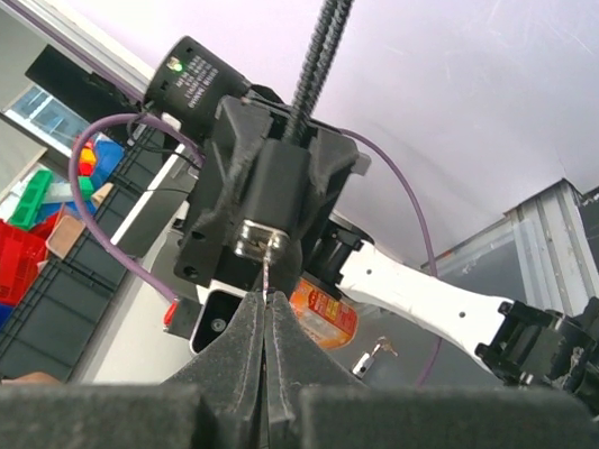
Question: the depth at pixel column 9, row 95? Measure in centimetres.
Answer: 287.4 centimetres.

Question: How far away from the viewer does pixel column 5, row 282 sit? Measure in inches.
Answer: 79.5 inches.

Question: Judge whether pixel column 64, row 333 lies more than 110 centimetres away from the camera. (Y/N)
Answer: Y.

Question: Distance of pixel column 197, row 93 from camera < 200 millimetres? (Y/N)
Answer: N.

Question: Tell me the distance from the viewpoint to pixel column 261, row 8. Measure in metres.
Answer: 0.601 metres.

